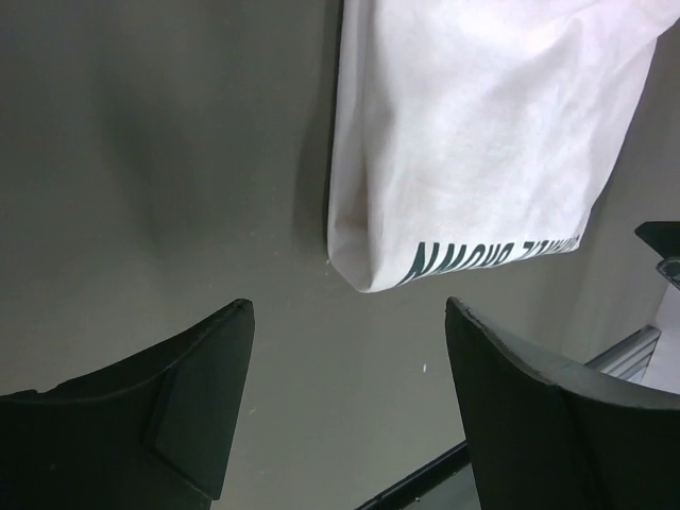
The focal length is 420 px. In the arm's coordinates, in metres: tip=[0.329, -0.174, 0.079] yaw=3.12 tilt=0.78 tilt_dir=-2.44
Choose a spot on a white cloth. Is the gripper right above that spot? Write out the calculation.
White cloth: at (485, 111)
Going straight down, the gripper lands at: (268, 255)
Offset right in the image ≈ 0.110 m
Offset up in the image ≈ 0.062 m
Image right, in the arm's axes = (cos(yaw), sin(yaw)) = (cos(3.12), sin(3.12)) = (-1.000, 0.022)
Image up, in the arm's axes = (-sin(yaw), cos(yaw)) = (-0.022, -1.000)
Move = offset right × image right + offset up × image up = 0.110 × (-1.000, 0.022) + 0.062 × (-0.022, -1.000) = (-0.111, -0.060) m
New position = tip + move = (0.329, -0.174) + (-0.111, -0.060) = (0.218, -0.234) m
Distance to move = √((-0.111)² + (-0.060)²) = 0.126 m
Lined up (within 0.02 m)? 0.126 ≥ 0.02, so no
